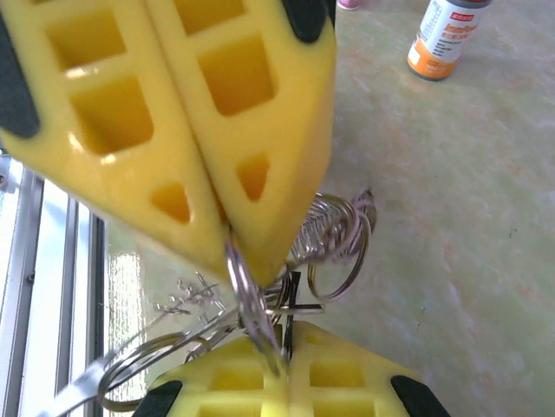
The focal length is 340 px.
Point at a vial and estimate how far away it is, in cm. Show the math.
Position in the image: (447, 36)
Opposite edges: (421, 20), (464, 43)
Span in the image = √((464 − 421)² + (43 − 20)²) = 49 px
True span ≈ 4.9 cm
Distance = focal length × true span / span in the image = 340 × 4.9 / 49 = 34.0 cm
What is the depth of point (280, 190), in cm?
4.9
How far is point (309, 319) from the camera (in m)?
0.25
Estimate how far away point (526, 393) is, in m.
0.23
